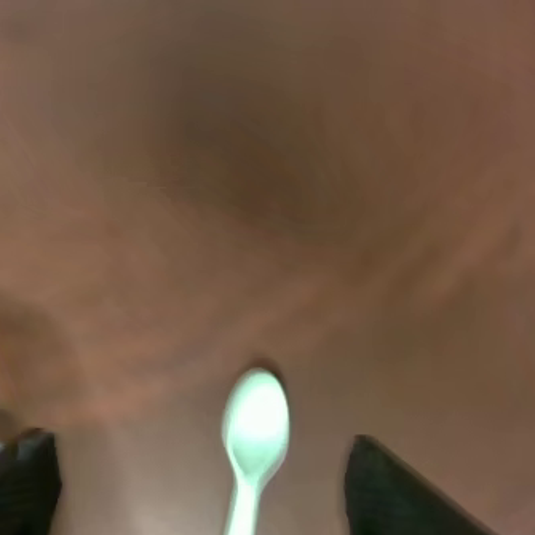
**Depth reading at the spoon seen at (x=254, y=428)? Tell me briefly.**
Somewhere near 28.0 centimeters.

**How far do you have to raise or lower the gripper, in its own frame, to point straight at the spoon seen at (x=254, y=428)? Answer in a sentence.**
Go 11.6 centimeters down.

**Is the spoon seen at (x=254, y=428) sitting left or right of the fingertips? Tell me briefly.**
Going by the photo, right.

